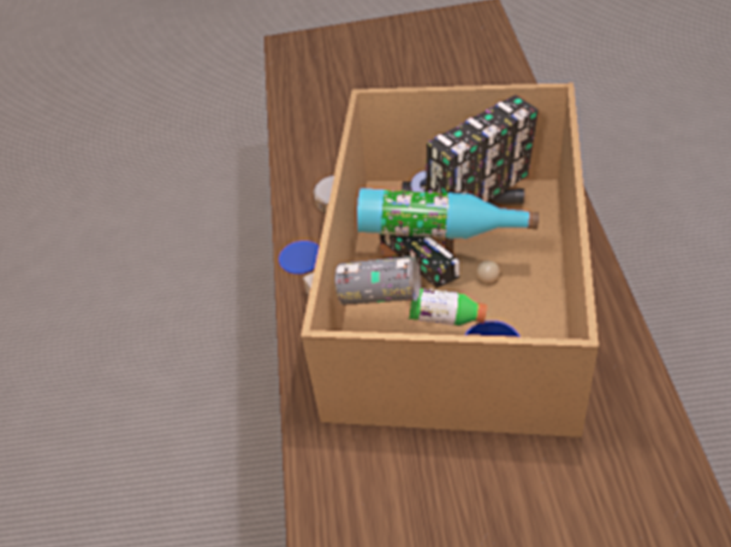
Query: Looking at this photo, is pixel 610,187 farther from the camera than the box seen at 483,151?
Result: Yes.
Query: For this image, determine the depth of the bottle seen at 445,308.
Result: It's 1.3 m away.
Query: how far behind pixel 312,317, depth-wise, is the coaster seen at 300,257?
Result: Around 0.4 m, I think.
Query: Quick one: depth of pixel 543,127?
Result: I'd say 1.6 m.
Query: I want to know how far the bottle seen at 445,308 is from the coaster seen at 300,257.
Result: About 0.4 m.
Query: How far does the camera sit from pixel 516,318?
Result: About 1.4 m from the camera.
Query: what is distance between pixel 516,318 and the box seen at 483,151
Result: Estimated: 0.3 m.
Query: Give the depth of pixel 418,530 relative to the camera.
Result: Its depth is about 1.2 m.
